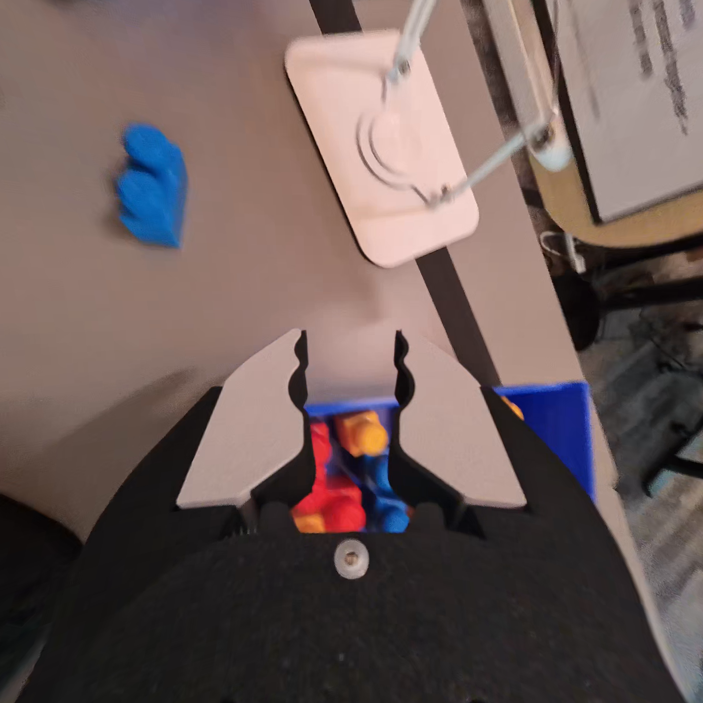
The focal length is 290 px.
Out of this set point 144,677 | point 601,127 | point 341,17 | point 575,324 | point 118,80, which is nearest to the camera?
point 144,677

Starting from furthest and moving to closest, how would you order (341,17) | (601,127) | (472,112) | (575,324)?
(575,324) > (472,112) > (341,17) > (601,127)

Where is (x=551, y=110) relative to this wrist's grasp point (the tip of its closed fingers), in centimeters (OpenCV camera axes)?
(10.8, -12.2, 1.6)

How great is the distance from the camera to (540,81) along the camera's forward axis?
0.160 meters

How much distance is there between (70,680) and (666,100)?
26.6 centimetres

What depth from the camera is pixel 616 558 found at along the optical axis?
0.053 m

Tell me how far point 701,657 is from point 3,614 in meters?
3.291

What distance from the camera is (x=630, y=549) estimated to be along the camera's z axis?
1.544 feet

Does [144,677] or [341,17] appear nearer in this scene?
[144,677]

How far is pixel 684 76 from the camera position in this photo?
0.439ft

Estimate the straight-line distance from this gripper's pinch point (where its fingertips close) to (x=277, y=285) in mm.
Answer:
161

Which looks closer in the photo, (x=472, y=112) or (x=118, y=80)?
(x=118, y=80)

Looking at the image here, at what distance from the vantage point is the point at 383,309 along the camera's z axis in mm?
317

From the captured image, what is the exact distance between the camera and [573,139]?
167 millimetres

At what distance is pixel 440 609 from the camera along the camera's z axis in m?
0.044

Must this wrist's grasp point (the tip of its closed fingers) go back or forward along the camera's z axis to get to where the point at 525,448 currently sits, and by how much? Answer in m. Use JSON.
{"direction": "back", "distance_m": 0.071}

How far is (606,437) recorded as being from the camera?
1.528 metres

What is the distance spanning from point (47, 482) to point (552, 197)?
1.322 ft

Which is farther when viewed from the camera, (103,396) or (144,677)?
(103,396)

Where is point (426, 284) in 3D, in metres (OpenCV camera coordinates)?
(0.086, -0.076, 0.336)

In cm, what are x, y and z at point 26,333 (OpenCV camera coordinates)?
(-23.7, -1.3, 21.5)

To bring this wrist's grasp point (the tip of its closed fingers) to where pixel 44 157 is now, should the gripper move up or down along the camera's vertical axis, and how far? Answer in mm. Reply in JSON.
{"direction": "up", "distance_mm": 136}

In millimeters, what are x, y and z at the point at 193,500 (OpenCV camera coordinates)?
(-33, 31, 62)

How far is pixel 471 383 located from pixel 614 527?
0.575 metres

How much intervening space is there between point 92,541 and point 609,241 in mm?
258

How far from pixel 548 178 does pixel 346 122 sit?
213 mm

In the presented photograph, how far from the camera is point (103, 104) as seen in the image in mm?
233
